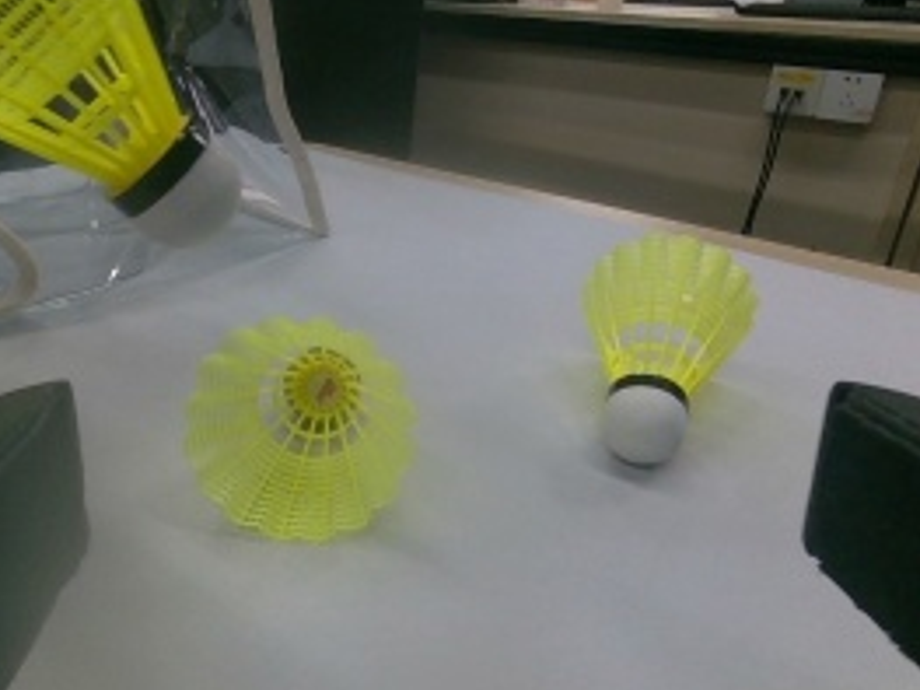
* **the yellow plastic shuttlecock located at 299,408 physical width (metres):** 0.064
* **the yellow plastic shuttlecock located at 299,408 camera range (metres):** 0.251
